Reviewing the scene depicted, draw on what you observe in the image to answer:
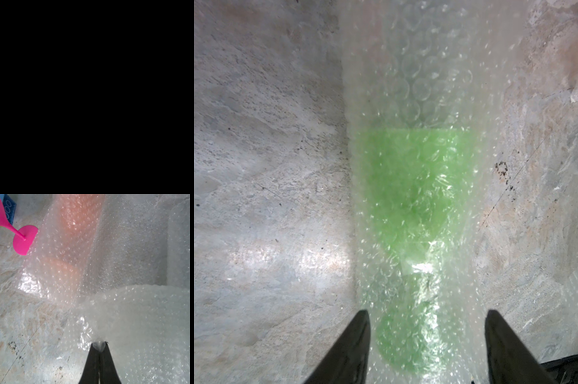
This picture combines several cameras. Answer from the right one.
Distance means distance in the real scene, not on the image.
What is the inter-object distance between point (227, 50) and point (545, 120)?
11.54 inches

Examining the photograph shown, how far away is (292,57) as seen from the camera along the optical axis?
0.163m

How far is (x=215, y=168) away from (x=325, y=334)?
0.158 m

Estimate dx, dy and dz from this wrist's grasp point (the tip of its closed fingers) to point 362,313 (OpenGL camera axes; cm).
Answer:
(-2.8, 0.4, 0.0)

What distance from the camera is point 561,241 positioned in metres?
0.279

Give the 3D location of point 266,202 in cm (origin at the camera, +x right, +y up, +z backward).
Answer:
(-8.6, -0.7, -17.9)

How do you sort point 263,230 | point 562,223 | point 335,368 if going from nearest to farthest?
point 335,368, point 263,230, point 562,223

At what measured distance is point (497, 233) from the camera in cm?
24.5

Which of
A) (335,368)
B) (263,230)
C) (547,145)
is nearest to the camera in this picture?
(335,368)

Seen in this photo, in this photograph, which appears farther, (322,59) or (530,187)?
(530,187)

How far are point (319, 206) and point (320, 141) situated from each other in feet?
0.160

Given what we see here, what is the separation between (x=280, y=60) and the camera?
162 millimetres

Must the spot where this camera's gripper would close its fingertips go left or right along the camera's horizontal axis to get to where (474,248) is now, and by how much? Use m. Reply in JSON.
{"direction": "right", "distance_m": 0.088}

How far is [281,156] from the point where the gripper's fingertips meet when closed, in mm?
145

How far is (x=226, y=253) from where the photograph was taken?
18.1 centimetres

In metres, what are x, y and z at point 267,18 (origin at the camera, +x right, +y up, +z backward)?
(-0.073, 0.104, -0.156)

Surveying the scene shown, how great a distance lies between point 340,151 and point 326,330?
15.7 cm

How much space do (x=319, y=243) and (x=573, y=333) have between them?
48.8 centimetres

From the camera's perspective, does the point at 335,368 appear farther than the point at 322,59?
No

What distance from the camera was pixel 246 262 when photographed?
18.5 centimetres

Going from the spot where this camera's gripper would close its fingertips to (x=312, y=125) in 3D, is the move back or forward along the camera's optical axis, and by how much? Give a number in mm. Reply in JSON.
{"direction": "forward", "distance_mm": 83}

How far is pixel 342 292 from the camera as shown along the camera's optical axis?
0.210 m

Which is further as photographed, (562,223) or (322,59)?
(562,223)

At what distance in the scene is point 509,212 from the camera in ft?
0.792

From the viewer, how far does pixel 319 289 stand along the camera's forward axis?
8.01 inches

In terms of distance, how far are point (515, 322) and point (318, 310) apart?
27.9 centimetres

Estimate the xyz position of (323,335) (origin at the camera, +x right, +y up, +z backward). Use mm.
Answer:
(-56, -127, -214)
